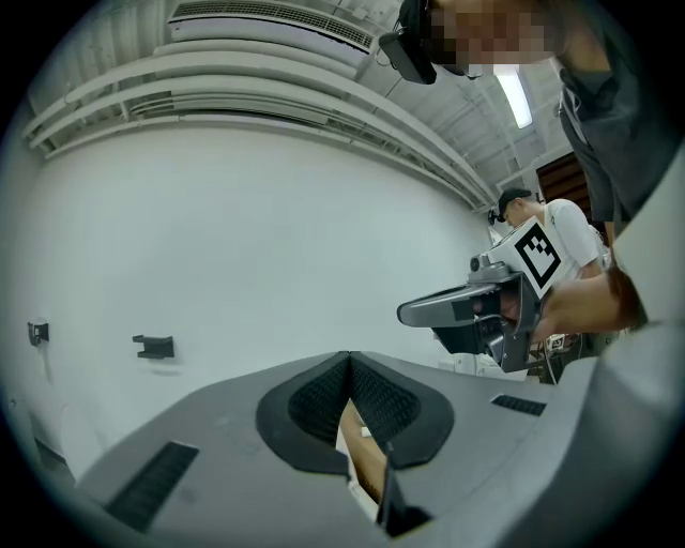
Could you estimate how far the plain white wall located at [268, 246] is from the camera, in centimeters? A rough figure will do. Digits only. 77
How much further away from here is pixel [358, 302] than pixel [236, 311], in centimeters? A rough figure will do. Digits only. 28
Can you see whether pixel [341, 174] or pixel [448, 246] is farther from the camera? pixel [448, 246]
